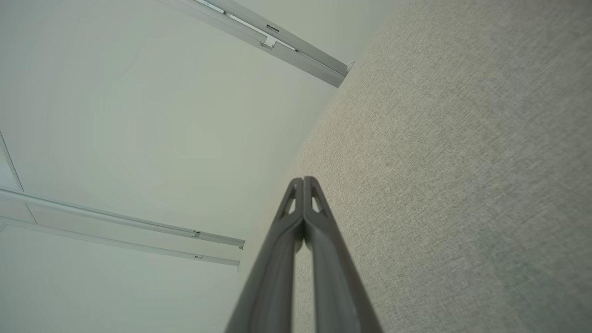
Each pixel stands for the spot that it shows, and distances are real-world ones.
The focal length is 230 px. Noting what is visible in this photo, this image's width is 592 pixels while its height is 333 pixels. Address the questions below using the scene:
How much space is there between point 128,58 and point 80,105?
247mm

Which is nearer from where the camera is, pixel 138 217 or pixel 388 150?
pixel 388 150

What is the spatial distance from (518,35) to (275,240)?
204 mm

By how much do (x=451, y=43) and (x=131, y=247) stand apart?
49.60 inches

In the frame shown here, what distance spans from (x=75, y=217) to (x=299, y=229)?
129.2 centimetres

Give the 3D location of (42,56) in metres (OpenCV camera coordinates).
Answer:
(-0.734, -0.316, 0.619)

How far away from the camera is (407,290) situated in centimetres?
16.5

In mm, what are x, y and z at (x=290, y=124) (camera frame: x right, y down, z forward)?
(-13, -142, 813)

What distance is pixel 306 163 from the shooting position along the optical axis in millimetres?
418

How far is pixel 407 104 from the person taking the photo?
8.69 inches

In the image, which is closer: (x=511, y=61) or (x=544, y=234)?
(x=544, y=234)

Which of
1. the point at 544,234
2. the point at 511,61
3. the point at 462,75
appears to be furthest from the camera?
the point at 462,75

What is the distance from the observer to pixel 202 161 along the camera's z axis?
2.985ft

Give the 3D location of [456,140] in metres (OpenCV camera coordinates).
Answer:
(0.118, -0.018, 0.163)

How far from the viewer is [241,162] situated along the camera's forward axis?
0.922 meters

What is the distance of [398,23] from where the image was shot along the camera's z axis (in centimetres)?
28.7

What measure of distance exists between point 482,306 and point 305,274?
0.207 metres

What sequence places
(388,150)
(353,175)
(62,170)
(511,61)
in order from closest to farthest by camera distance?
(511,61) < (388,150) < (353,175) < (62,170)

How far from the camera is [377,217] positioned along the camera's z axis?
0.211m

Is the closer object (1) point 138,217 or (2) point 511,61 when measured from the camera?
(2) point 511,61

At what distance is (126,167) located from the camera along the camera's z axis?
876 mm

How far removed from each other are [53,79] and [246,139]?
0.607 m

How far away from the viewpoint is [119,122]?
761 millimetres
